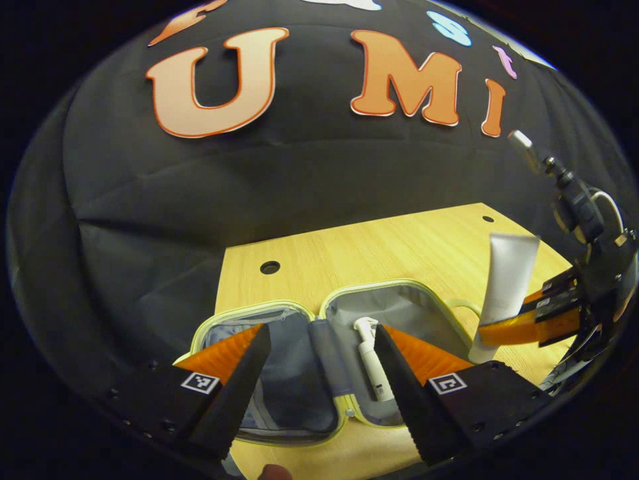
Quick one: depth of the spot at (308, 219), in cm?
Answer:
Approx. 60.6 cm.
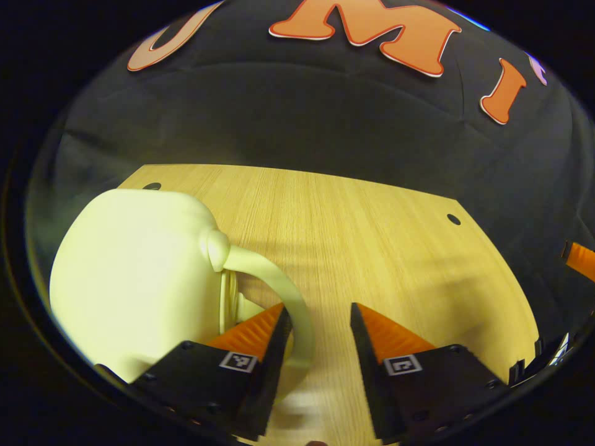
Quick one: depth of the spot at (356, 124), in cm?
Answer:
Approx. 35.4 cm.
